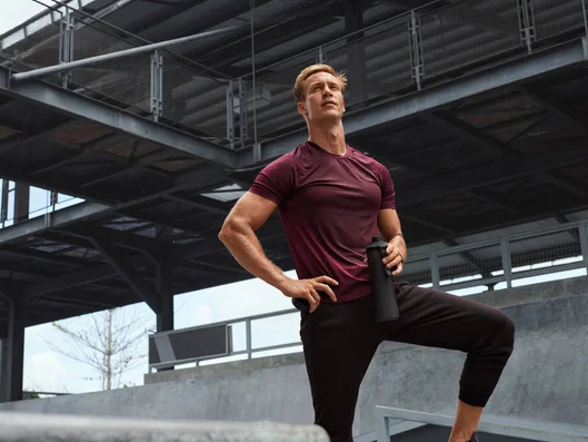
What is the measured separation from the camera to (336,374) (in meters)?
3.10

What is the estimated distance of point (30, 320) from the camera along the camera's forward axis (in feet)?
102

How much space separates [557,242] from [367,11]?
6570mm

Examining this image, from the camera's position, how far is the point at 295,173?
3415 mm

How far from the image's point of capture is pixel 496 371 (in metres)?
3.40

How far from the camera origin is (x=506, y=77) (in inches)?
504

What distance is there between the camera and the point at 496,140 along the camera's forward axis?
52.5 feet

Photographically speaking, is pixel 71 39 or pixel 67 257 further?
pixel 67 257

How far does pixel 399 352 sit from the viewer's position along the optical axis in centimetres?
1359

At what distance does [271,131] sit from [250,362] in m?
4.56

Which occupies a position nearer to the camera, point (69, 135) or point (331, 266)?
point (331, 266)

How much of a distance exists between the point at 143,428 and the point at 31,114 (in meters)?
14.2

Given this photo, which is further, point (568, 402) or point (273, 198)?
point (568, 402)

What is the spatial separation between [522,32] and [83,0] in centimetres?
980

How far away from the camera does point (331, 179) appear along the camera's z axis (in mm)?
3413

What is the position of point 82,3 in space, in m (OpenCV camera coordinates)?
(-4.33, -4.44, 18.80)

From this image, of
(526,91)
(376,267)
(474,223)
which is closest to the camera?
(376,267)

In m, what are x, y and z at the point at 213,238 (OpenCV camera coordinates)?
(-1.86, 0.41, 21.35)

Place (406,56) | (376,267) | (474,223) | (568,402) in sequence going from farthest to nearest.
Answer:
(474,223), (406,56), (568,402), (376,267)

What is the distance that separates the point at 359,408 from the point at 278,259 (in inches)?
392

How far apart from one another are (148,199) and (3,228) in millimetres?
3966

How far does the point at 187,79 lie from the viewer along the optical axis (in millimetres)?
15117

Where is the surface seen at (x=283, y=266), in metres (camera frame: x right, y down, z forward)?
(-0.27, 1.21, 24.45)
